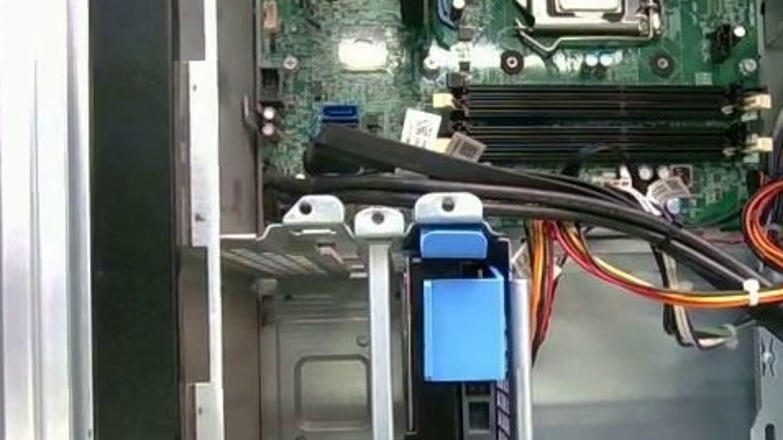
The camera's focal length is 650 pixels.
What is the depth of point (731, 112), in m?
0.312
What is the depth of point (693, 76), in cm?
31.9
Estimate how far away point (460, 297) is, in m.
0.166
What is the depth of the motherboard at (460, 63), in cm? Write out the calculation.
Real size ≈ 24.3 cm
Edge pixels: (260, 63), (759, 63)
Apparent size = 759 - 260 = 499 px
Depth = focal length · real size / apparent size = 650 · 24.3 / 499 = 31.7 cm
